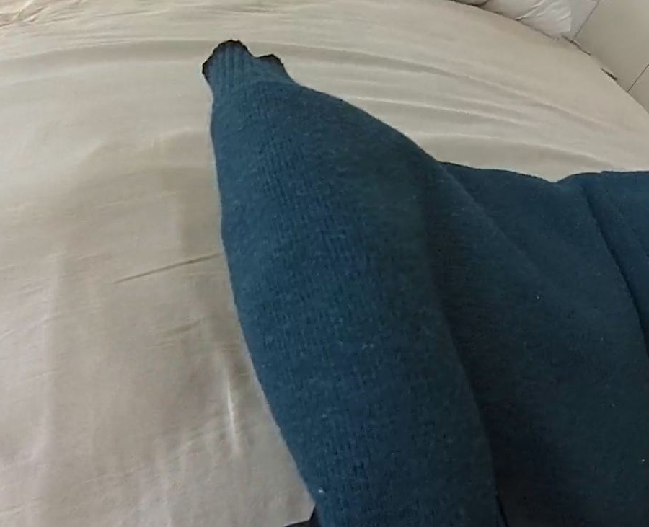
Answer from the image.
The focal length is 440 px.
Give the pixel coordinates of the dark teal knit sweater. [376, 305]
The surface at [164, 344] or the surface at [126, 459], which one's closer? The nearer one is the surface at [126, 459].
